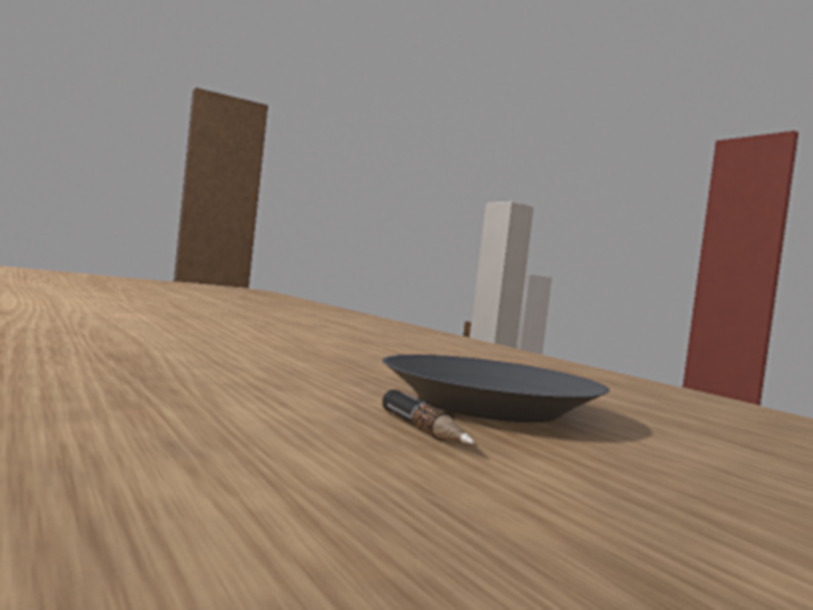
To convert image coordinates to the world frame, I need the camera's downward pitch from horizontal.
2 deg
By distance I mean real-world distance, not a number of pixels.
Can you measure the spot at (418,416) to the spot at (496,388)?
16.5 centimetres
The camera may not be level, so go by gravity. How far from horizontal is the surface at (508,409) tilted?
37 deg
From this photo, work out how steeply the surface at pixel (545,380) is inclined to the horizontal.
35 deg
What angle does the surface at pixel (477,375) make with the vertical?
58 deg
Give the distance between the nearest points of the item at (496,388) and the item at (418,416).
1.3 centimetres
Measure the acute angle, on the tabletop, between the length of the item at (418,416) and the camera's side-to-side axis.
63 deg
